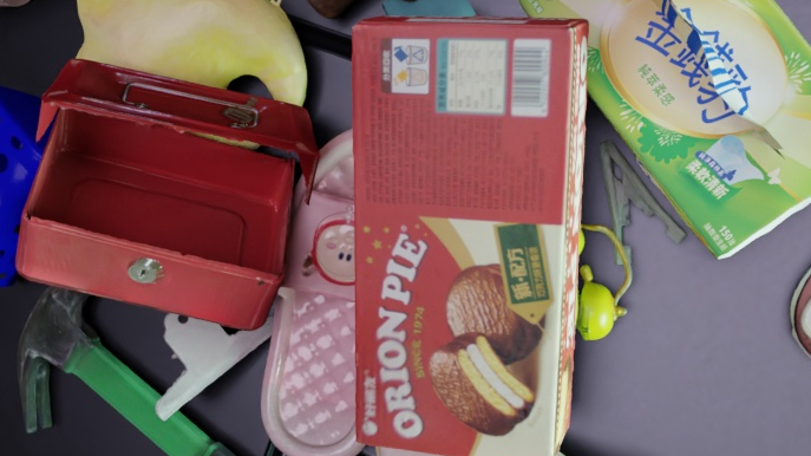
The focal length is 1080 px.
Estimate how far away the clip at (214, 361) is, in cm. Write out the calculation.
Edges: (163, 335), (271, 335)
Physical size ~ 7.1 cm
Size in pixels = 271 - 163 = 108 px
Distance = focal length * physical size / size in pixels = 1080 * 7.1 / 108 = 71.0 cm
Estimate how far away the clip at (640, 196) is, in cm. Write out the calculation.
Edges: (600, 143), (680, 242)
Physical size ~ 7.6 cm
Size in pixels = sqrt((680 - 600)**2 + (242 - 143)**2) = 127 px
Distance = focal length * physical size / size in pixels = 1080 * 7.6 / 127 = 64.6 cm
